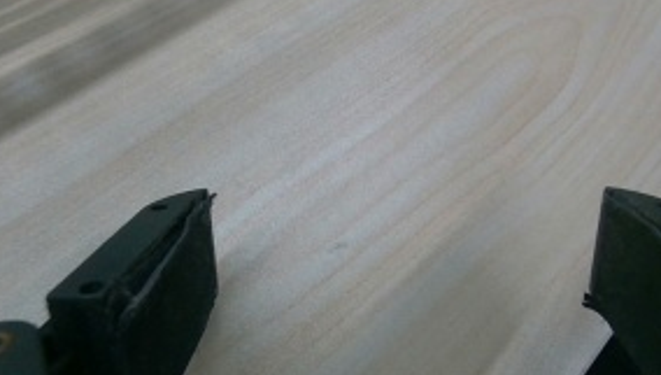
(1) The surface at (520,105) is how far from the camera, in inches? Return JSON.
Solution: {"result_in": 5.5}
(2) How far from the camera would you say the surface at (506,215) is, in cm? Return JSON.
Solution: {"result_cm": 12.3}
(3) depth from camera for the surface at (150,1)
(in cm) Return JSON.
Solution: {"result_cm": 14.2}
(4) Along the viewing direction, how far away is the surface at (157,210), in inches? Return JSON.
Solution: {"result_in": 3.3}
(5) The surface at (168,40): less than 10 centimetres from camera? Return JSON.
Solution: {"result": false}
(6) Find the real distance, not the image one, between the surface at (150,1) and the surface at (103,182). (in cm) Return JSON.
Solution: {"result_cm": 5.6}
